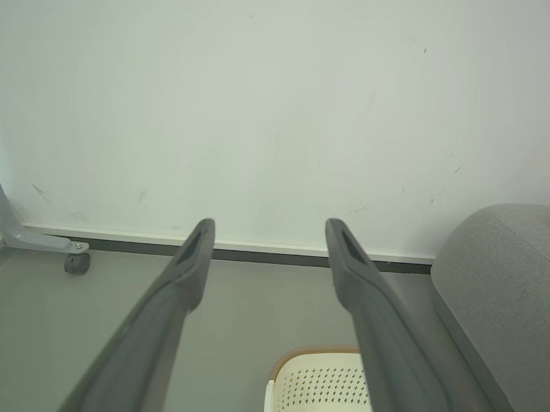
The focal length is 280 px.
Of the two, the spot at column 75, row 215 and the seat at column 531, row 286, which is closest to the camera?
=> The seat at column 531, row 286.
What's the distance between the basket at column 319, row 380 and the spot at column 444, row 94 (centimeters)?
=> Approximately 64.5 cm.
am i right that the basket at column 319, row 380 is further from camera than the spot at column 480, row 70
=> No.
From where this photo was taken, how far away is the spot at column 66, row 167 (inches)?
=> Approximately 26.0 in.
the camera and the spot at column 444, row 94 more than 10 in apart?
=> Yes.
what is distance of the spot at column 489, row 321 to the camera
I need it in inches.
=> Approximately 20.0 in.
